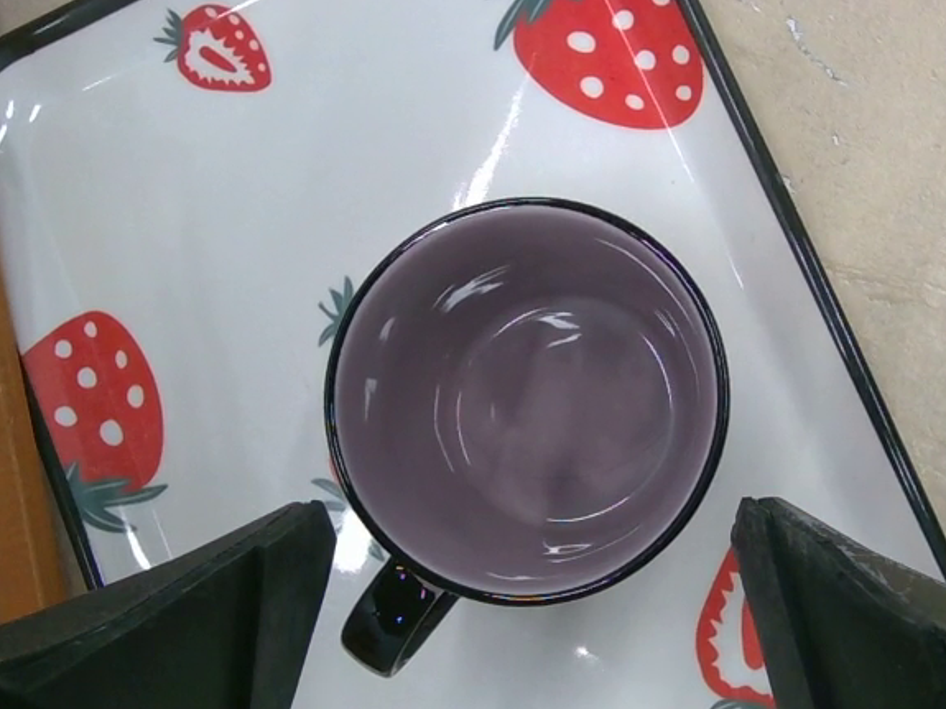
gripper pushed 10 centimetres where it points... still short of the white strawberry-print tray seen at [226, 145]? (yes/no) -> Yes.
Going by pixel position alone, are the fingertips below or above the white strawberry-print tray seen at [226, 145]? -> Below.
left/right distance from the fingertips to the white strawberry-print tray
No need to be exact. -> Left by 12 centimetres.
